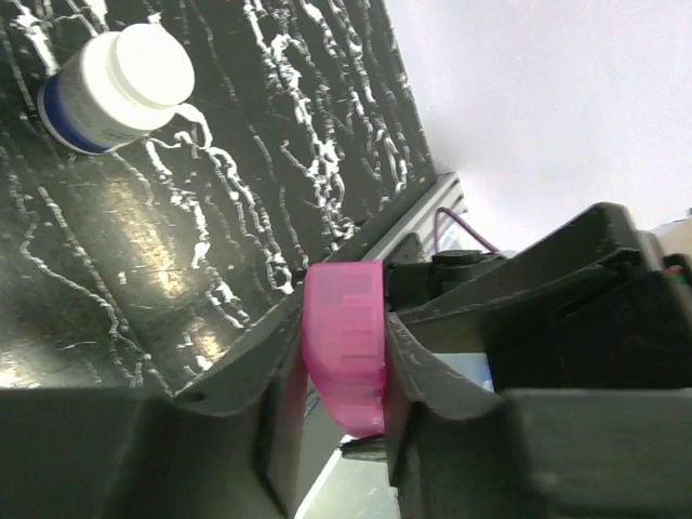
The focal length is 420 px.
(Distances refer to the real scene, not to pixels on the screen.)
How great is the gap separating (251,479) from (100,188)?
0.854 feet

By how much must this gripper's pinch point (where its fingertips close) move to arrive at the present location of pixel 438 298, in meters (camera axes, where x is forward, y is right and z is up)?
(0.031, 0.041, 0.004)

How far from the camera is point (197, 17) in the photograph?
33.1cm

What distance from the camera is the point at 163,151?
30.0 cm

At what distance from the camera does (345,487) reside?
0.43 metres

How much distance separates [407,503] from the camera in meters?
0.08

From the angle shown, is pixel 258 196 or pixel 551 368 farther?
pixel 258 196

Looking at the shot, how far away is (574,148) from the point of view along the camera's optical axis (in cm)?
62.6

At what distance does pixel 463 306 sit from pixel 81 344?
221mm

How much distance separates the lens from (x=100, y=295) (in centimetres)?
25.9

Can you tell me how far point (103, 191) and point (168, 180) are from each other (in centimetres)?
4.7

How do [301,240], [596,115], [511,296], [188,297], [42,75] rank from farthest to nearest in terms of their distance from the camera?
[596,115]
[301,240]
[188,297]
[42,75]
[511,296]

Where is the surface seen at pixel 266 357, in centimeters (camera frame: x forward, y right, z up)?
(9.7, -1.9, -2.2)

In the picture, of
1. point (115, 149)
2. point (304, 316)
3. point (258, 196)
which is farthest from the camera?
point (258, 196)

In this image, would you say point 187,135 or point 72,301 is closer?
point 72,301

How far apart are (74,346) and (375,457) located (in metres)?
0.19

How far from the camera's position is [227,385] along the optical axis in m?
0.08

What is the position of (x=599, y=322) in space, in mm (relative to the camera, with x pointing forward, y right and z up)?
(153, 92, -22)

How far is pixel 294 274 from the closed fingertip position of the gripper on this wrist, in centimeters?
25.3

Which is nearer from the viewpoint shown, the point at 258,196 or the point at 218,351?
the point at 218,351

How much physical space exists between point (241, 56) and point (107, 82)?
18.7 centimetres

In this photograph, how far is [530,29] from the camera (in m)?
0.57

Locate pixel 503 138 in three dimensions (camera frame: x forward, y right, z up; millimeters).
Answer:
(666, 247, 198)

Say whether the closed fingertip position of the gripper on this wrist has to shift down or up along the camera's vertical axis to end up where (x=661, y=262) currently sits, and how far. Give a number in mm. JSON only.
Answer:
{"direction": "up", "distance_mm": 20}

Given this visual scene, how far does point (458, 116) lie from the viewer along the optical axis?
2.222 feet

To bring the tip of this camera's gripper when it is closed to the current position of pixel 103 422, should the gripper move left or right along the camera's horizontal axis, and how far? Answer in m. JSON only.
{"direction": "left", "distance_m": 0.017}

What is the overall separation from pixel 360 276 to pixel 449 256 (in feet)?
1.08
